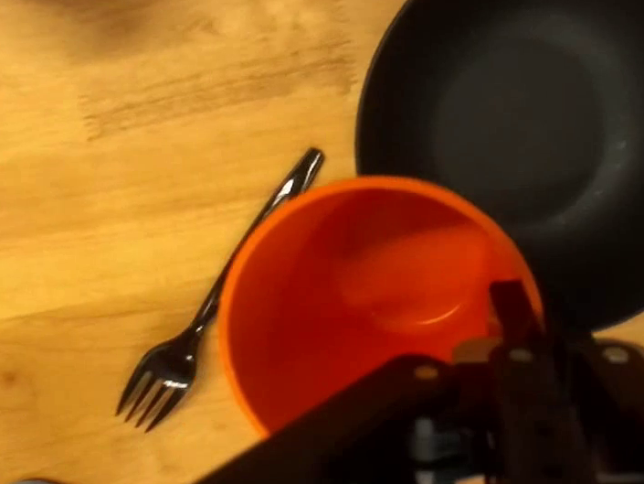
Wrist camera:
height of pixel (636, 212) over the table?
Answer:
about 2.8 cm
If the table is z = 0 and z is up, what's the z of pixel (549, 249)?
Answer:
about 1.6 cm
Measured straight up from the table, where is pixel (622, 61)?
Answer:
about 1.9 cm
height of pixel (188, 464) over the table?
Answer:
about 0.0 cm
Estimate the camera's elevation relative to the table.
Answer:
about 34.4 cm
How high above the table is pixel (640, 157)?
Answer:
about 2.0 cm
